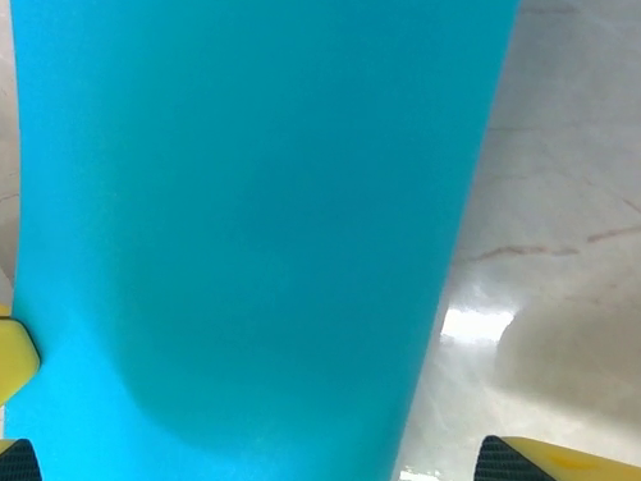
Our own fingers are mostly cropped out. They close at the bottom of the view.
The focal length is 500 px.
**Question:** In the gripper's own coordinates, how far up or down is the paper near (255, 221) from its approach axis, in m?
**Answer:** Up by 0.035m

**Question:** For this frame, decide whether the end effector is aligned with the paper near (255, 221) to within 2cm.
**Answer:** No

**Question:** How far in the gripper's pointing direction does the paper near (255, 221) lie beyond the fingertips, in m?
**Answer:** Roughly 0.034m

